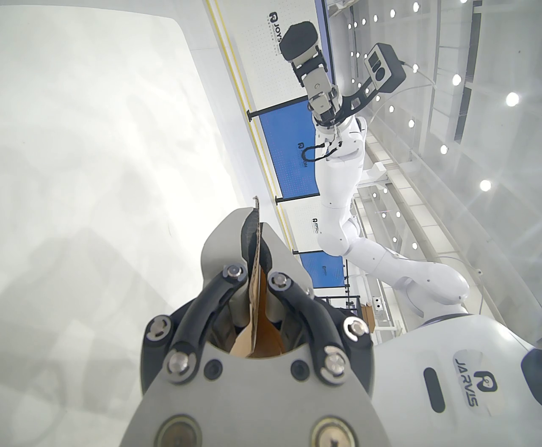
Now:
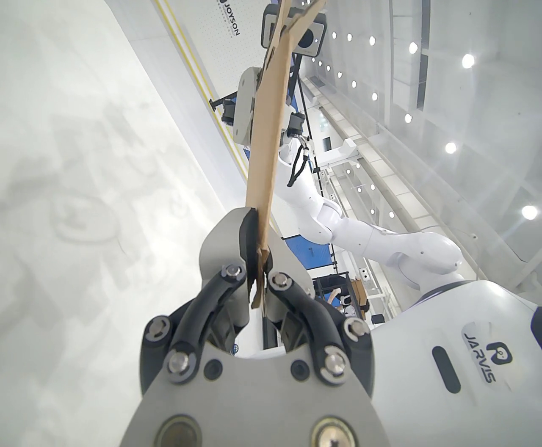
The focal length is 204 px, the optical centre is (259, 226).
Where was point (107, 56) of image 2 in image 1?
[177, 74]
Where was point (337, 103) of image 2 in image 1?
[372, 125]
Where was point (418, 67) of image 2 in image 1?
[460, 100]
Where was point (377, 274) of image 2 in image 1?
[391, 306]
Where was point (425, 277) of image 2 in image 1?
[429, 305]
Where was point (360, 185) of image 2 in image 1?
[386, 211]
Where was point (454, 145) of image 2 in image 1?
[490, 183]
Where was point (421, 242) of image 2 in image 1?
[430, 271]
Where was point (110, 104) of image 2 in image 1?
[175, 115]
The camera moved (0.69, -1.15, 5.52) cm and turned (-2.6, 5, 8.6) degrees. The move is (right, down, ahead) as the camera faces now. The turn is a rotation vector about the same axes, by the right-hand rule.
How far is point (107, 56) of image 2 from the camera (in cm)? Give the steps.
Match in image 1: (177, 74)
Lens distortion: too large to triangulate
Depth ≈ 30.5 cm
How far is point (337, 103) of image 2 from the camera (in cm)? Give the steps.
Match in image 1: (372, 125)
Lens distortion: small
With the camera's turn undone = (372, 125) rotated by (2.6, -5, -8.6) degrees = (336, 103)
Parallax in x = 336 − 337 = -1 px, too small to triangulate
Depth ≈ 597.1 cm
